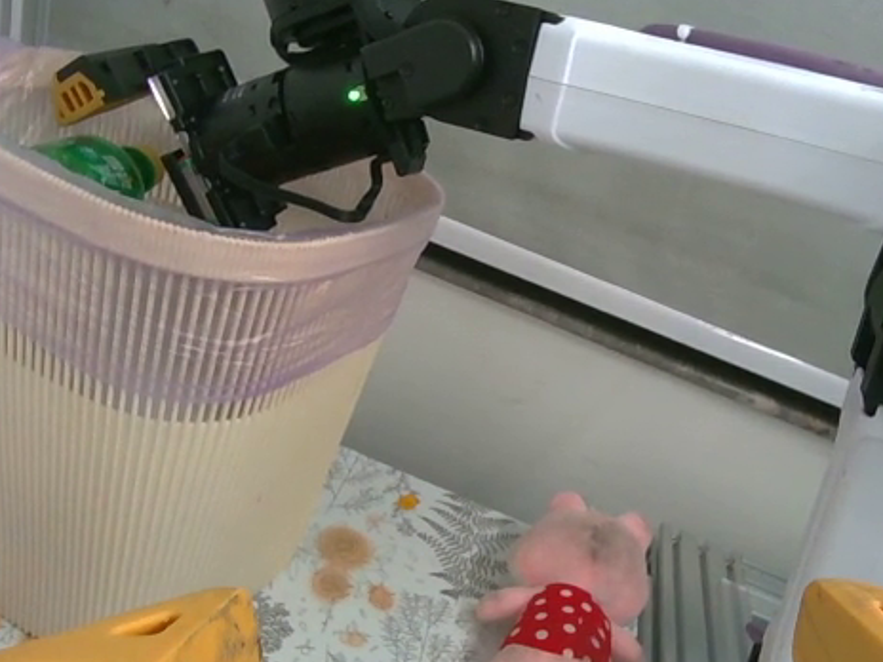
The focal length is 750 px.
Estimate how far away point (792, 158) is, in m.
0.32
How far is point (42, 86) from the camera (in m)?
0.44
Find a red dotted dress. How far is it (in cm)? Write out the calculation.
Position in the image: (564, 623)
Edges: (524, 611), (610, 636)
Size in pixels = √((610 − 524)² + (636 − 611)²) = 90 px
Physical size ≈ 6.4 cm
Distance from the camera = focal length × physical size ÷ size in pixels = 750 × 6.4 ÷ 90 = 53.3 cm
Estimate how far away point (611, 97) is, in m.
0.33
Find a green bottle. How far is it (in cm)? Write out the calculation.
Position in the image: (128, 170)
Edges: (59, 139), (159, 182)
Size in pixels = √((159 − 59)² + (182 − 139)²) = 109 px
Physical size ≈ 6.4 cm
Distance from the camera = focal length × physical size ÷ size in pixels = 750 × 6.4 ÷ 109 = 44.0 cm
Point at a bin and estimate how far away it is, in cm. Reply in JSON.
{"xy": [145, 371], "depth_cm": 33.9}
